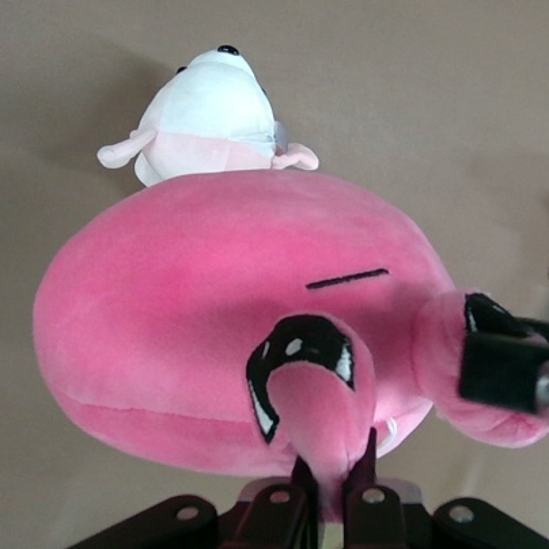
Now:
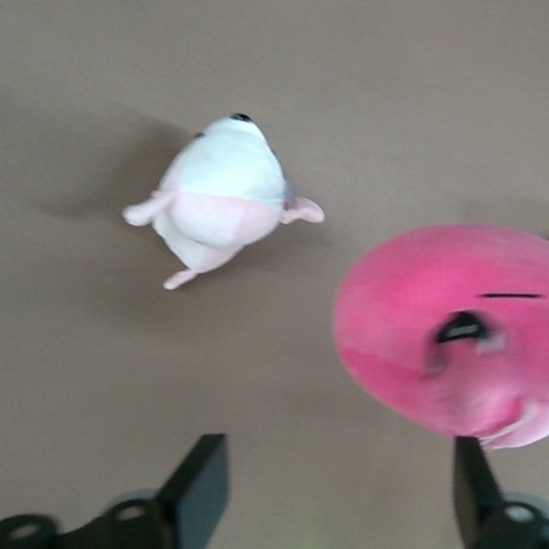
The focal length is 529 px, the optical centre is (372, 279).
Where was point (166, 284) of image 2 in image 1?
hidden
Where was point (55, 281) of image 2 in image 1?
[30, 229]
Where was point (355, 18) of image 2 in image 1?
out of view
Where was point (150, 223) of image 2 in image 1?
[129, 166]
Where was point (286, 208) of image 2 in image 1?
[277, 154]
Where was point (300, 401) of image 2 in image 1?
hidden
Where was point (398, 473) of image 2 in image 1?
hidden
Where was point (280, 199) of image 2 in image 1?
[271, 142]
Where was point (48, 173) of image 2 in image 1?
[18, 109]
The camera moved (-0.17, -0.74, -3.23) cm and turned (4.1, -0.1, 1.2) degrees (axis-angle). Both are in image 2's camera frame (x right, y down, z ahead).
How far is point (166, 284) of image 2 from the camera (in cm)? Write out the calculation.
Match in image 1: hidden, so can't triangulate
Depth by eye ≈ 55.7 cm
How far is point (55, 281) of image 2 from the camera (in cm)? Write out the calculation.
Match in image 1: (30, 229)
Lens distortion: small
With the camera's turn undone = (30, 229) rotated by (-4.1, 0.1, -1.2) degrees = (32, 274)
Shift in x = 32 − 55 = -23 px
Pixels from centre = 32 − 372 = -340 px
Depth = (focal length × move right − pixels from centre × move ahead) ÷ shift = (529 × (-0.17) − (-340) × (-3.23)) ÷ (-23) = (-89.93 − 1098.2) ÷ (-23) = -1188.13 ÷ (-23) = 51.7 cm
